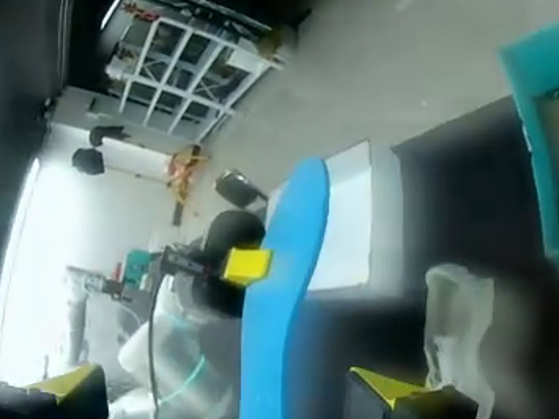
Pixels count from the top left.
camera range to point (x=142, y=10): 268.8 centimetres
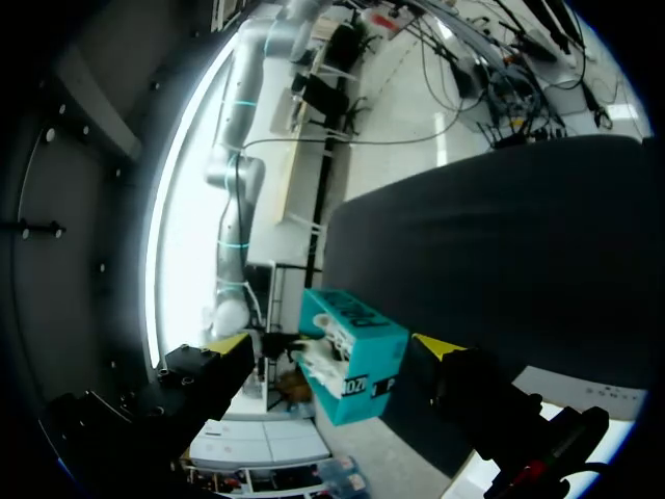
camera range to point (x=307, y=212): 347.9 centimetres
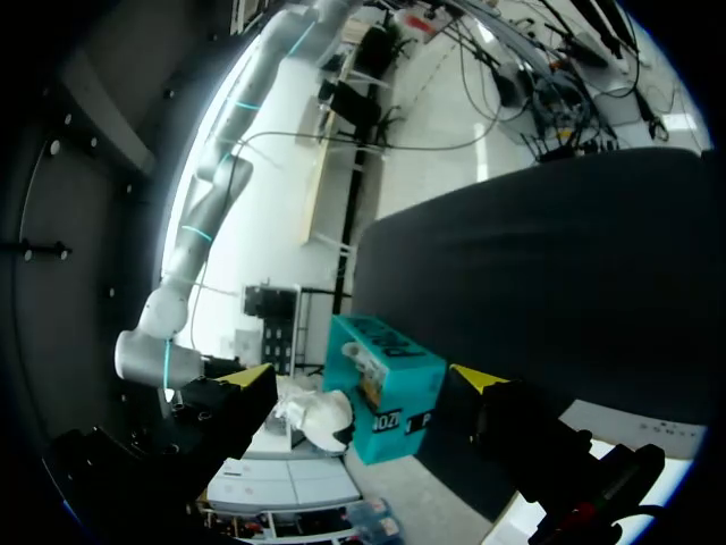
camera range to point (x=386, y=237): 85.5 centimetres
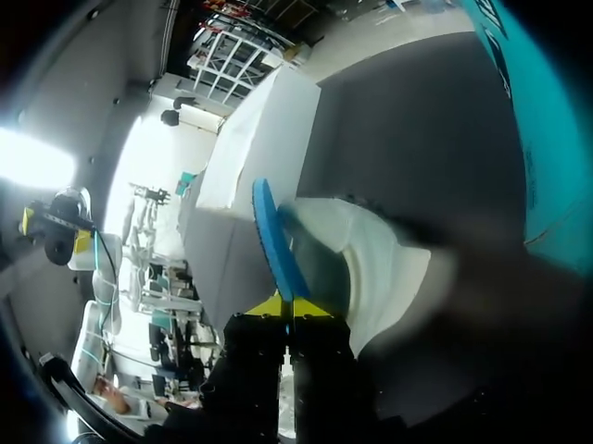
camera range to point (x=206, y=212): 90.2 centimetres
